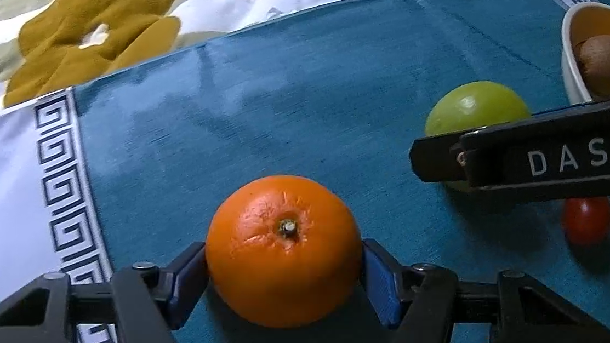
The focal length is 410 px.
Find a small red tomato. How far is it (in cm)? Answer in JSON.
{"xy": [588, 218], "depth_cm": 16.2}
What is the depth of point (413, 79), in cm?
22.4
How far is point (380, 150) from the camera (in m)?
0.200
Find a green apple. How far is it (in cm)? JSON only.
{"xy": [475, 105], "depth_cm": 16.2}
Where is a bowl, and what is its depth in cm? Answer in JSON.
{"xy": [585, 21], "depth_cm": 23.6}
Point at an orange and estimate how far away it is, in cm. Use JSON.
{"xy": [284, 243], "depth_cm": 12.1}
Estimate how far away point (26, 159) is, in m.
0.186
